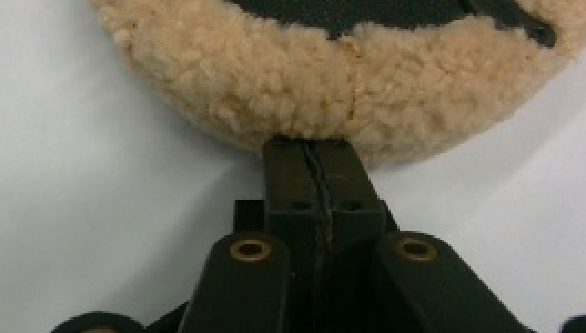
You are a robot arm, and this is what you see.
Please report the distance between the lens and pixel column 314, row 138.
9.9cm
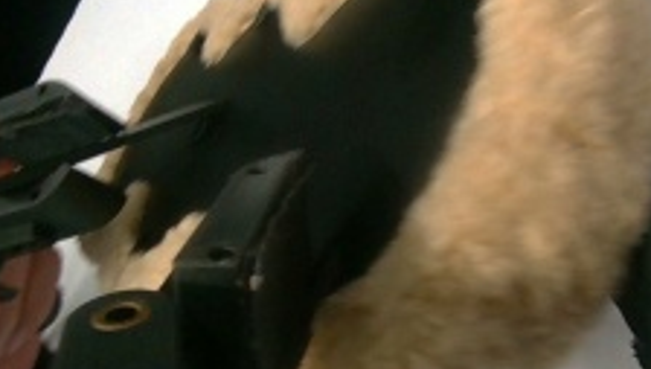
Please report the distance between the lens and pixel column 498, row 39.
11.0cm
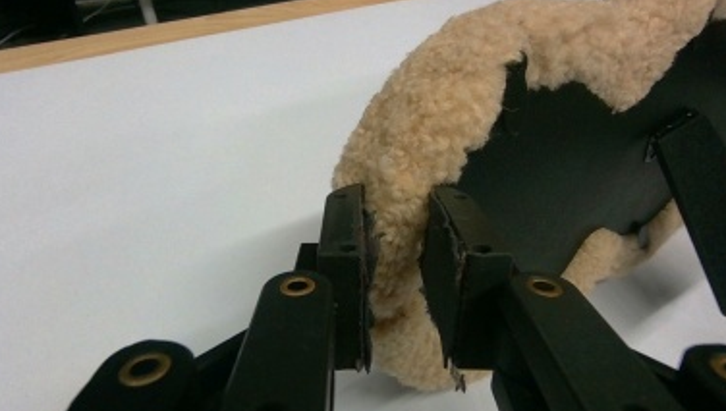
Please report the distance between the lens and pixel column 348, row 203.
9.3cm
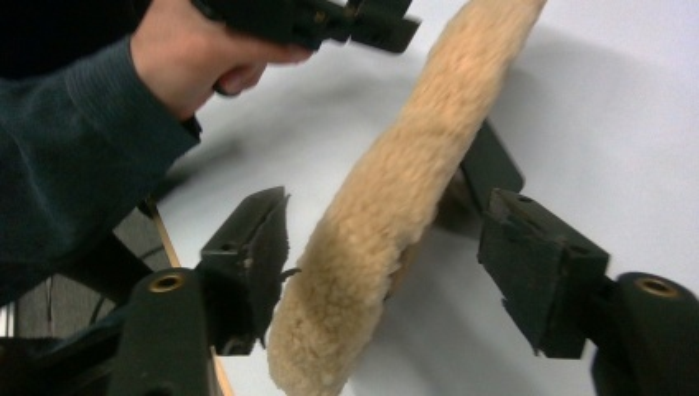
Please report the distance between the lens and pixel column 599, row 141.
23.9cm
